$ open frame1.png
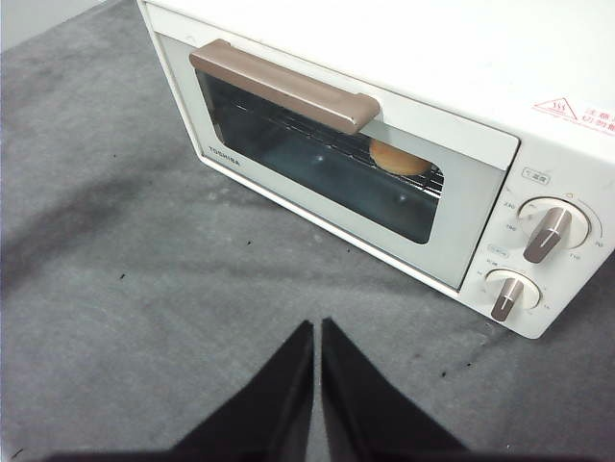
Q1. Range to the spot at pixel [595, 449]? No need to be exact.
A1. About 31 cm.

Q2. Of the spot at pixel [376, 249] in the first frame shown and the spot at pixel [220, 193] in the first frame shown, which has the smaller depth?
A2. The spot at pixel [376, 249] in the first frame shown.

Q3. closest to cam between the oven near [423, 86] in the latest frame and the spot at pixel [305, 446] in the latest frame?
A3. The spot at pixel [305, 446] in the latest frame.

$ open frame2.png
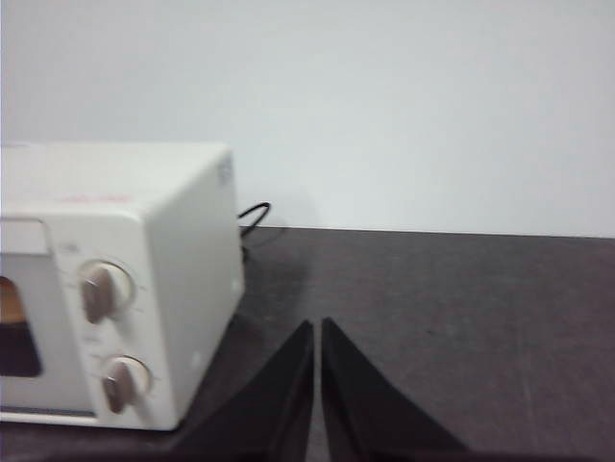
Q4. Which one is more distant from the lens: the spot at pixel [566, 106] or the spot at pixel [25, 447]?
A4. The spot at pixel [566, 106].

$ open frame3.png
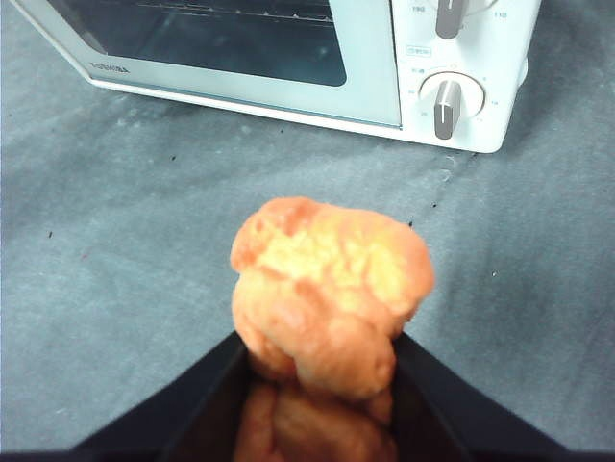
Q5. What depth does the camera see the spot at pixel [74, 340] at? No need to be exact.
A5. About 33 cm.

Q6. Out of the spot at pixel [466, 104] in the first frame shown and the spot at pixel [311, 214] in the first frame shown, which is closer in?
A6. The spot at pixel [466, 104] in the first frame shown.

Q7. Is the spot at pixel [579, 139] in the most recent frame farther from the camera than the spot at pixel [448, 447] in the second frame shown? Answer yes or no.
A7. Yes.

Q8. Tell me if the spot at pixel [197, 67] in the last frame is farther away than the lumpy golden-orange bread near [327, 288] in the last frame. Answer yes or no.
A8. Yes.

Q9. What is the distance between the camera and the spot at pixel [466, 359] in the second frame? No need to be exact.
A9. About 44 cm.

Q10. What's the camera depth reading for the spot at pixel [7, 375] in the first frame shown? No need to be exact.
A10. About 36 cm.

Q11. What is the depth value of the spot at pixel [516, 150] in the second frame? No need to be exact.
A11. About 67 cm.

